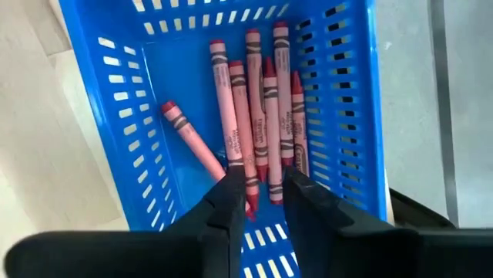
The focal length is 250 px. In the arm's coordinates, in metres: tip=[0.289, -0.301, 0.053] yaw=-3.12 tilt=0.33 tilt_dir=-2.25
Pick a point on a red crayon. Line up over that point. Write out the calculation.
Red crayon: pixel (236, 70)
Spot straight below the gripper: (247, 160)
Gap right in the picture ≈ -0.006 m
Gap up in the picture ≈ 0.052 m
Picture right, in the arm's axes = (cos(yaw), sin(yaw)) = (cos(-3.12), sin(-3.12)) = (-1.000, -0.022)
Picture up, in the arm's axes = (-sin(yaw), cos(yaw)) = (0.022, -1.000)
Move = gap right × picture right + gap up × picture up = -0.006 × (-1.000, -0.022) + 0.052 × (0.022, -1.000) = (0.007, -0.052) m
New position = tip + move = (0.289, -0.301) + (0.007, -0.052) = (0.296, -0.353) m
Distance to move = √(0.007² + (-0.052)²) = 0.052 m
Lined up before the move (within 0.02 m)? 0.052 ≥ 0.02, so no
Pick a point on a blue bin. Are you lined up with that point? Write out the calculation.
Blue bin: pixel (141, 38)
Spot straight below the gripper: (247, 160)
Gap right in the picture ≈ -0.057 m
Gap up in the picture ≈ 0.066 m
Picture right, in the arm's axes = (cos(yaw), sin(yaw)) = (cos(-3.12), sin(-3.12)) = (-1.000, -0.022)
Picture up, in the arm's axes = (-sin(yaw), cos(yaw)) = (0.022, -1.000)
Move = gap right × picture right + gap up × picture up = -0.057 × (-1.000, -0.022) + 0.066 × (0.022, -1.000) = (0.058, -0.065) m
New position = tip + move = (0.289, -0.301) + (0.058, -0.065) = (0.347, -0.366) m
Distance to move = √(0.058² + (-0.065)²) = 0.087 m
Lined up (within 0.02 m)? 0.087 ≥ 0.02, so no
